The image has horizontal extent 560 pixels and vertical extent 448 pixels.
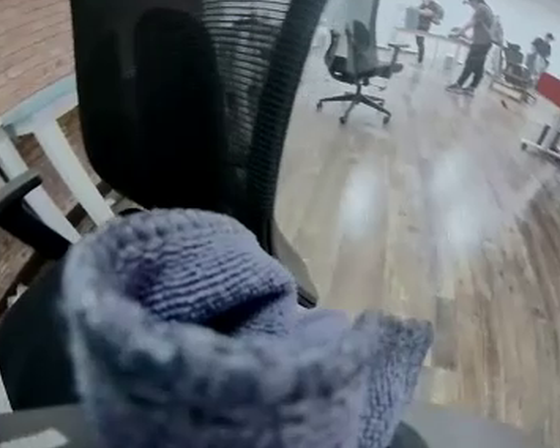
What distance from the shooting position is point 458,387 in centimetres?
54.3

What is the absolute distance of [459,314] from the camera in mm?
722

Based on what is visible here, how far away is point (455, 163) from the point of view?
1452mm

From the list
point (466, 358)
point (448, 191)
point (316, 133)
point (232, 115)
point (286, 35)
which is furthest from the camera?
point (316, 133)

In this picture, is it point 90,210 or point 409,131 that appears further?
point 409,131

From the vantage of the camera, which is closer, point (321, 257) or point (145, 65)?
point (145, 65)

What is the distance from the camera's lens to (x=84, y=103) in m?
0.317

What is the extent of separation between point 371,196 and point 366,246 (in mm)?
360

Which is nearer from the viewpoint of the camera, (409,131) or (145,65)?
(145,65)

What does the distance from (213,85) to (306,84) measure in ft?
10.077

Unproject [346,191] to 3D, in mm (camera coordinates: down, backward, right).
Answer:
(-177, -1257, 353)

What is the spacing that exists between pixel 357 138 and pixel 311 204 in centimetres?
84.9

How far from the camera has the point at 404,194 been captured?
1219mm

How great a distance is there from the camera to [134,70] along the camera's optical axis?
0.234 metres

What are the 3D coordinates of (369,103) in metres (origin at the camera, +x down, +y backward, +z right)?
(-1.072, -1.942, 0.772)

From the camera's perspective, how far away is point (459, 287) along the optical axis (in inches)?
31.54

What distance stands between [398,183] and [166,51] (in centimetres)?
134.6

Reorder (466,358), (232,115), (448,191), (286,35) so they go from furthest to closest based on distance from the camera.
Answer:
1. (448,191)
2. (466,358)
3. (232,115)
4. (286,35)

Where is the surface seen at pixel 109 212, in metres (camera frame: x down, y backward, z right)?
(-0.053, -0.710, -0.568)

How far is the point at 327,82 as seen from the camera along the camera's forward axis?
284.6cm

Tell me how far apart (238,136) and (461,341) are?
93.9 cm

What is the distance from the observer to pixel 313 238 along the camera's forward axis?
1.033 meters

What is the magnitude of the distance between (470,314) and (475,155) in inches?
57.03
